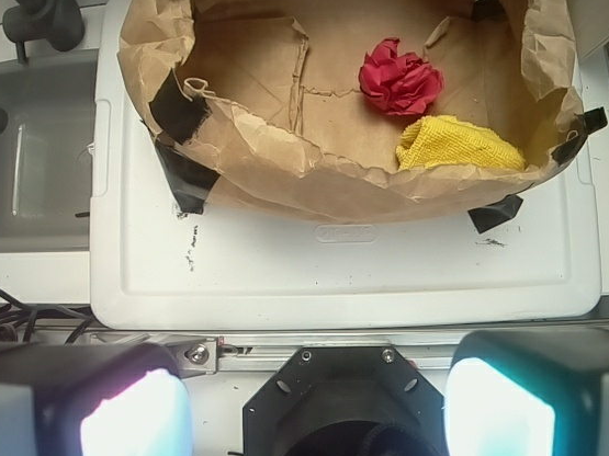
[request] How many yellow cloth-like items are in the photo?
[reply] There is one yellow cloth-like item.
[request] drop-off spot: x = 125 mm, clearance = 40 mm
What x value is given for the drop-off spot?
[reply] The x value given for the drop-off spot is 125 mm.
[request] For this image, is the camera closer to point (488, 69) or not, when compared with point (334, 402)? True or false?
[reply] false
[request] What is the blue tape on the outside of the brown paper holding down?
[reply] The tape on the outside of the brown paper is black, not blue, and it appears to hold the paper to the white surface.
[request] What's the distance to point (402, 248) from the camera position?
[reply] 27.9cm
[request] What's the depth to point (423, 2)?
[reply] 29.3cm
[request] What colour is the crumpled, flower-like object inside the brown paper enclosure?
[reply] The crumpled, flower-like object is red.
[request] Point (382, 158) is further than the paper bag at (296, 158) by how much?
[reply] 12.7cm
